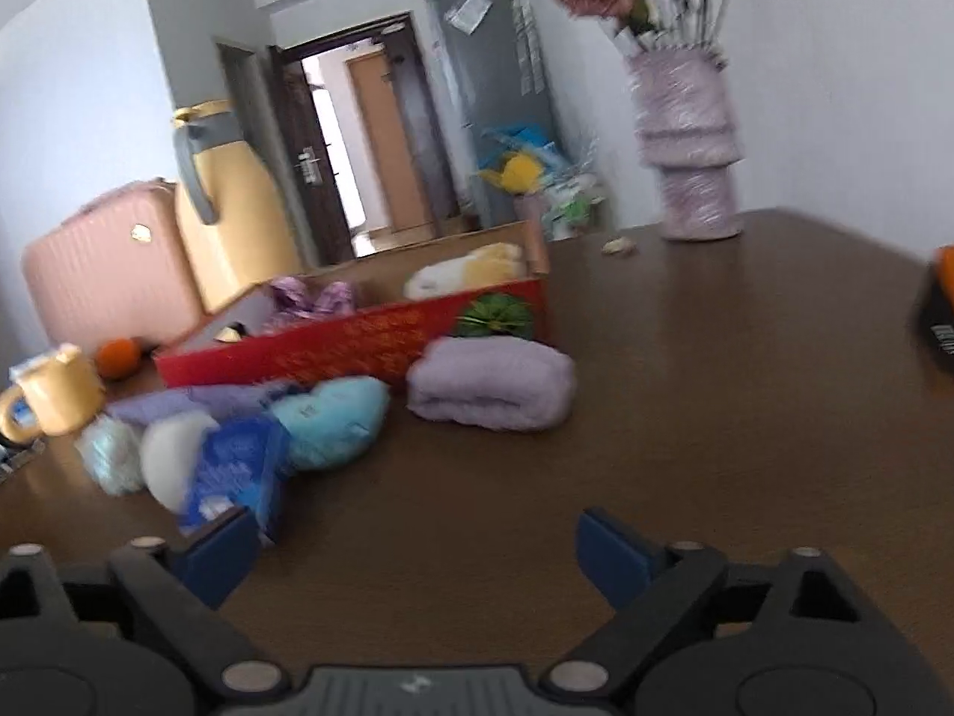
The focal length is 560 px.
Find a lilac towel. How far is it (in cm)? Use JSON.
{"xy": [497, 383], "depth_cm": 31.4}
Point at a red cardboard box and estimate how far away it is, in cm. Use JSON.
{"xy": [385, 336], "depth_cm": 39.1}
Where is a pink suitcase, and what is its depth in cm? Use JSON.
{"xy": [111, 272], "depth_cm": 69.2}
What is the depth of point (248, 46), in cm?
350.9
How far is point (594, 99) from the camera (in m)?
1.809
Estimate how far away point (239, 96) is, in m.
3.401
